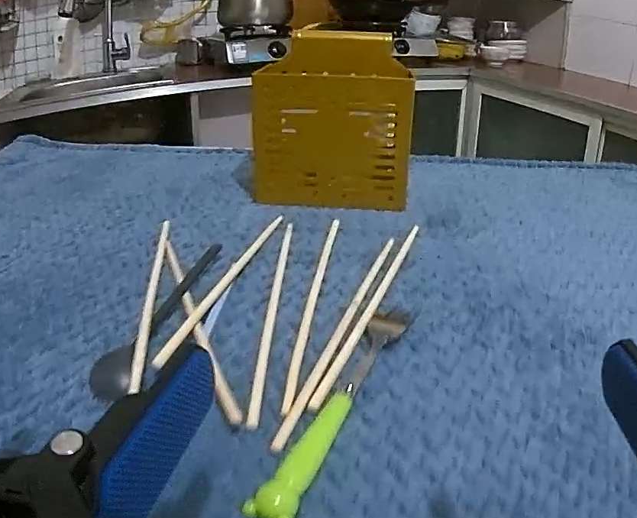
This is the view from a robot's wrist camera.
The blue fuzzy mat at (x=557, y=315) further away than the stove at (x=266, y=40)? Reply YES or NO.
NO
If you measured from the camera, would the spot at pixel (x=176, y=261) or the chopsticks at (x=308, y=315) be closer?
The chopsticks at (x=308, y=315)
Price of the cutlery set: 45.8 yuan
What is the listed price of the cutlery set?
45.8 yuan
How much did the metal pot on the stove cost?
Can't tell from the photo.
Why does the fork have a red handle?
The fork's handle is actually bright green, not red.
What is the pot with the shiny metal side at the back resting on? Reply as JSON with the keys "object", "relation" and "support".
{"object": "metal pot", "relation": "on", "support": "stove"}
